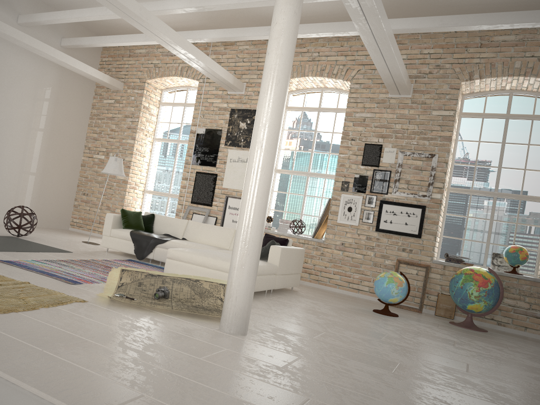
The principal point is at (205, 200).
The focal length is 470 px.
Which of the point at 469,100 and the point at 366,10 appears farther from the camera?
the point at 469,100

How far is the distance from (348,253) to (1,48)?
7.69 meters

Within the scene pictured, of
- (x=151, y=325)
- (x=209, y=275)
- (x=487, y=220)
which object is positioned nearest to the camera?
(x=151, y=325)

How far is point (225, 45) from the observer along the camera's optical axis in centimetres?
983

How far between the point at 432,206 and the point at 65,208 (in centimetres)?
794

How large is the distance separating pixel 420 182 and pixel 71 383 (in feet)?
22.6

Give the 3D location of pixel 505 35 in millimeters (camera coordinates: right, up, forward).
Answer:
(4670, 2566, 7311)

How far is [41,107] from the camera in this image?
10.3m

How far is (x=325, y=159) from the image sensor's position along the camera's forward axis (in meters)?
9.22

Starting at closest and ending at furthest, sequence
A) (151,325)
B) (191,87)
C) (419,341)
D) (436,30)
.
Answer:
(151,325)
(419,341)
(436,30)
(191,87)

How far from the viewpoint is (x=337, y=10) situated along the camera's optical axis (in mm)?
8091

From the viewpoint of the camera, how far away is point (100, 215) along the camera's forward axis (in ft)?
36.1

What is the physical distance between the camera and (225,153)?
9.53 metres

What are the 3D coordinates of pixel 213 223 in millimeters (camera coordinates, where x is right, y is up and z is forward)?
(173, -477, 9431)

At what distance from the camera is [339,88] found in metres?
9.17

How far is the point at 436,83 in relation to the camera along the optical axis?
7721 millimetres

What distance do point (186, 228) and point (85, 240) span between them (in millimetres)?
2460

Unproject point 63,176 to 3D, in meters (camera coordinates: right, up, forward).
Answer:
(-3.35, 0.55, 11.08)

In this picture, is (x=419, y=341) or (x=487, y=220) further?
(x=487, y=220)

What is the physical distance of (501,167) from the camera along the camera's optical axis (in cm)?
772

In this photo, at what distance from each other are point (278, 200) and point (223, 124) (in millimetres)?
1916

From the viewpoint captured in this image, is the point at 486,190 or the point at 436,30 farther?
the point at 486,190

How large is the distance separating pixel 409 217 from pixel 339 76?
2820 millimetres
